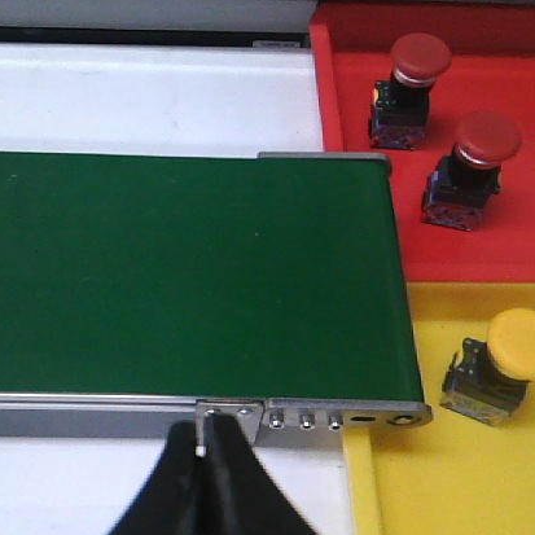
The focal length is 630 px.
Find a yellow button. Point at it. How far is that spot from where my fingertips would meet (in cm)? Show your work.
Where the fingertips would meet: pixel (211, 468), depth ≈ 11.7 cm
Yellow button: pixel (527, 345), depth ≈ 30.8 cm
Ahead = object depth - fingertip depth = 30.8 - 11.7 = 19.1 cm
Right of the fingertips ≈ 15.4 cm
Down from the fingertips ≈ -0.8 cm
Straight-line distance = sqrt(ahead^2 + right^2 + down^2) = sqrt(19.1^2 + 15.4^2 + (-0.8)^2) = 24.5 cm
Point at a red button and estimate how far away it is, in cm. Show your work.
Location: (420, 56)
Opposite edges: (391, 56), (451, 56)
Size in pixels = 451 - 391 = 60 px
Physical size ≈ 3.7 cm
Distance = focal length * physical size / size in pixels = 630 * 3.7 / 60 = 38.9 cm
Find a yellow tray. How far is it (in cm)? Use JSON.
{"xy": [483, 522], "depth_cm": 33.7}
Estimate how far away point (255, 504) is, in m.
0.083
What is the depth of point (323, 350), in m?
0.313
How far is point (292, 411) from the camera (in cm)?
30.2
